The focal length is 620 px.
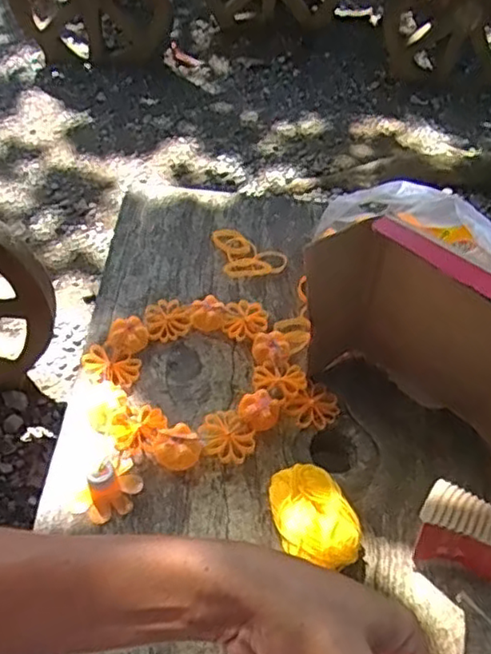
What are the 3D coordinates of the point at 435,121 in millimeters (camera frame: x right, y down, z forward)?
(826, -896, 2697)

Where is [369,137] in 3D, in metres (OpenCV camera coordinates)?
(0.507, -0.776, 2.550)

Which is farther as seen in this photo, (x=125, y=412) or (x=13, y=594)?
(x=125, y=412)

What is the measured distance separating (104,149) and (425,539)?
217.4 cm

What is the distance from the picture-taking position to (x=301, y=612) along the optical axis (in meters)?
0.25

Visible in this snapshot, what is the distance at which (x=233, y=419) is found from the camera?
0.72 meters

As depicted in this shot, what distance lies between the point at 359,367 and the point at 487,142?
2.08 m

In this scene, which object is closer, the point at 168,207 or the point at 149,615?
the point at 149,615

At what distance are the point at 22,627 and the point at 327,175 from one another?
2.20m

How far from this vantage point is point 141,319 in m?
0.81

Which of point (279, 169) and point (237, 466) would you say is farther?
point (279, 169)

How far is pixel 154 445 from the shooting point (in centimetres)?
69.4

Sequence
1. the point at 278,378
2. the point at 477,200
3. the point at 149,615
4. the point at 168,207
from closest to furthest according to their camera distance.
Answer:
the point at 149,615 < the point at 278,378 < the point at 168,207 < the point at 477,200

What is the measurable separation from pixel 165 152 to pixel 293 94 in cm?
70.4

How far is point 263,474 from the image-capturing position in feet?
2.33

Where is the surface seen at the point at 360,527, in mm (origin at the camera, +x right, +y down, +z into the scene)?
(117, 204, 635)

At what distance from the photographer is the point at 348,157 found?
7.931 ft

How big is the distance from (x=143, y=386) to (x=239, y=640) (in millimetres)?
513

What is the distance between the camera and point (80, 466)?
0.70m

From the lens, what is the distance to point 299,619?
0.828 feet

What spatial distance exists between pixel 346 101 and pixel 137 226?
2.08 meters

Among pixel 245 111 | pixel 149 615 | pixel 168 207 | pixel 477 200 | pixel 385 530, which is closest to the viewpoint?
pixel 149 615

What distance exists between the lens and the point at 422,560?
643 millimetres
